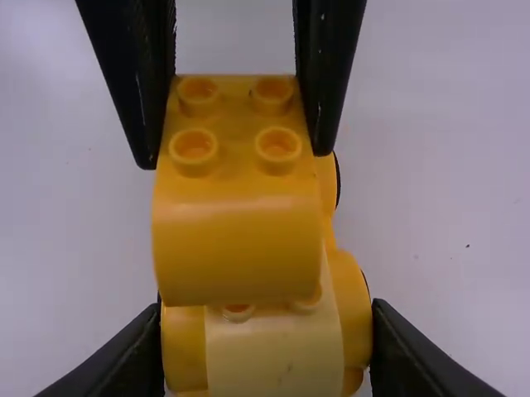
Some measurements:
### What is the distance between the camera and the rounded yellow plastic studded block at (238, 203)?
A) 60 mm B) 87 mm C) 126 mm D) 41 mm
A) 60 mm

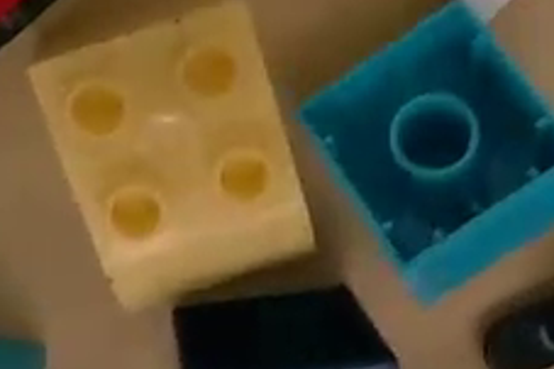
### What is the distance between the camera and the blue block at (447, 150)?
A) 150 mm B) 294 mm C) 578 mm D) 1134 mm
A) 150 mm

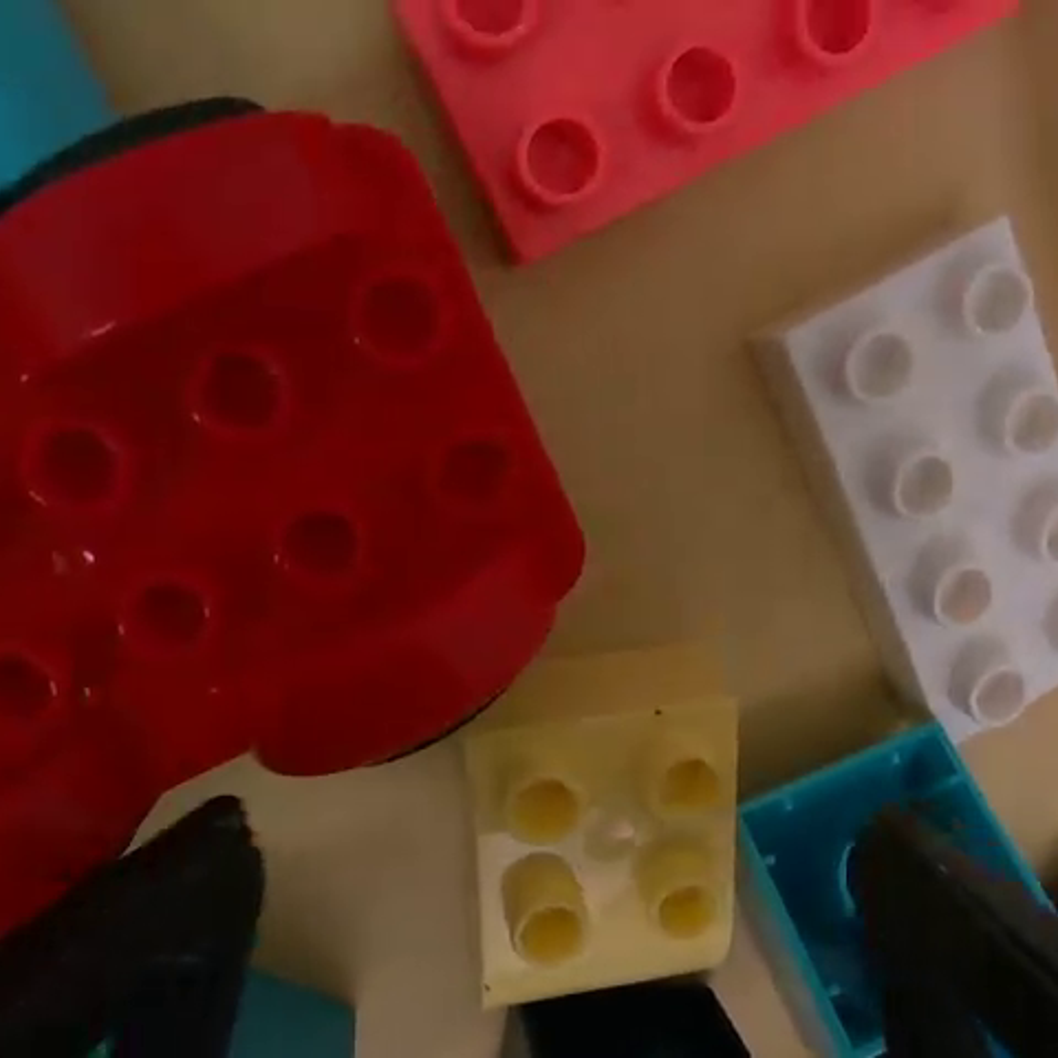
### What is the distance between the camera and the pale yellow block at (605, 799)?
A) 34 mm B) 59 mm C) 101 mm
C) 101 mm

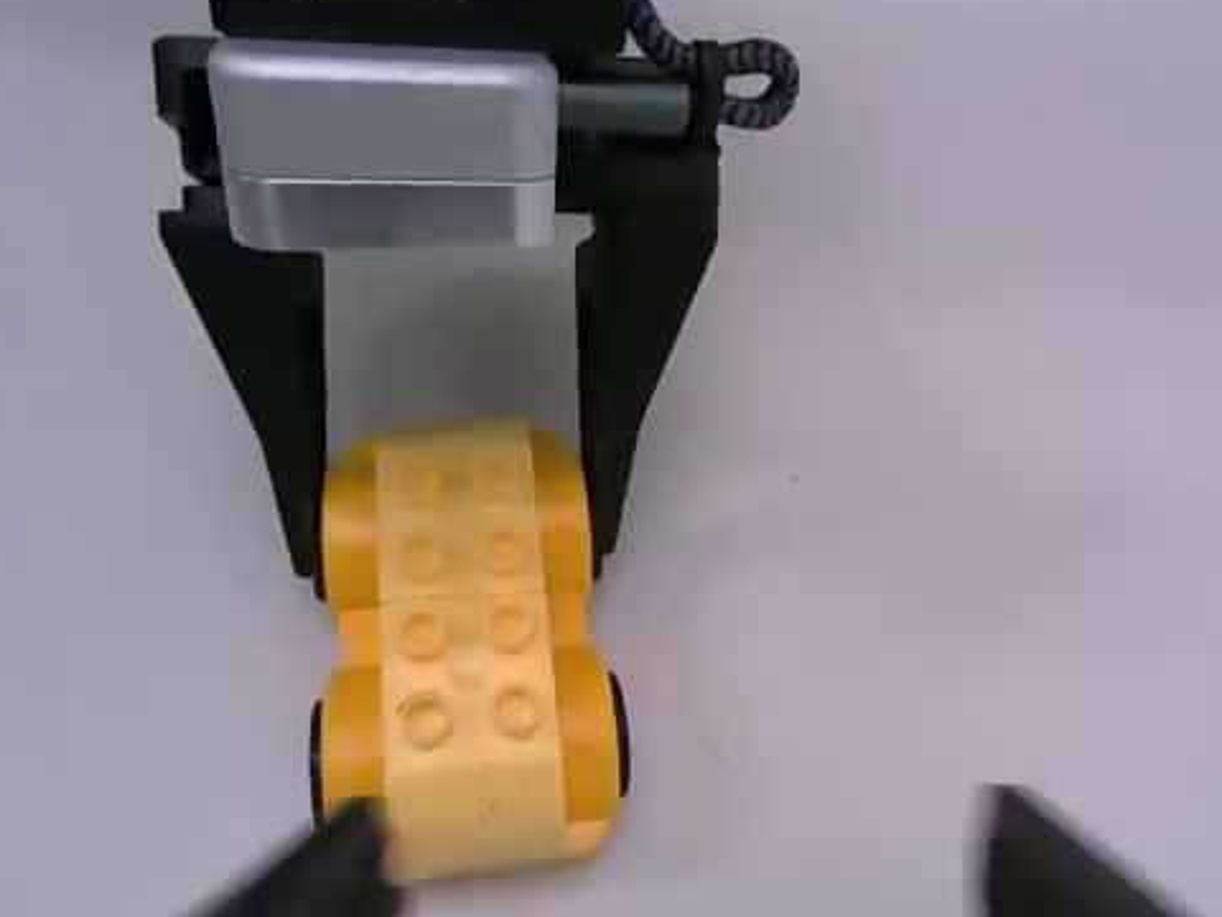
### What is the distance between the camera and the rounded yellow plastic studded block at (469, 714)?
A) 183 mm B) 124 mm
A) 183 mm

